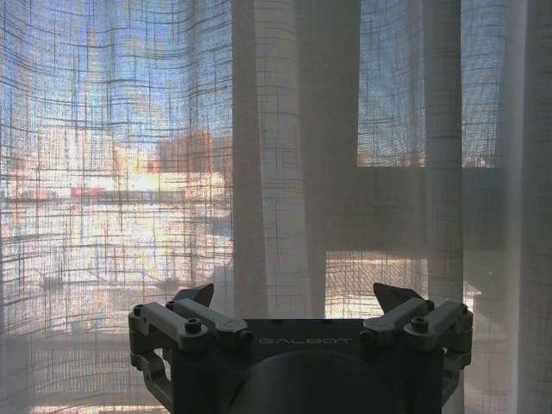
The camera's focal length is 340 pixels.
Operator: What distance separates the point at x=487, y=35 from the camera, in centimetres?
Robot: 47.7 centimetres
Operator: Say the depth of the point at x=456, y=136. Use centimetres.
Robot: 47.6 centimetres
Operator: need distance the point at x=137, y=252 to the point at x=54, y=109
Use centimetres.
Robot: 24.7 centimetres
